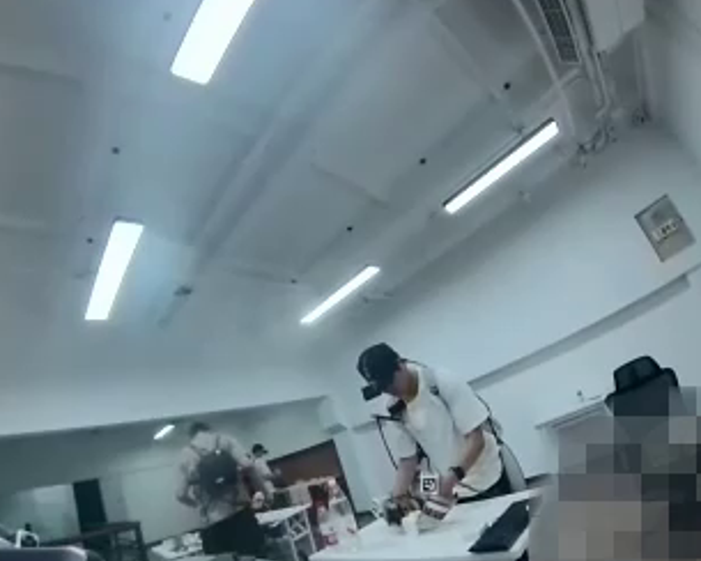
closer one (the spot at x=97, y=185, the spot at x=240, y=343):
The spot at x=97, y=185
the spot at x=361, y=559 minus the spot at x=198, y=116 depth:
-1.49 m
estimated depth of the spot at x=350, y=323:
6.34 m
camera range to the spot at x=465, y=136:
3.77 m
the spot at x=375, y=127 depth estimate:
3.36 m
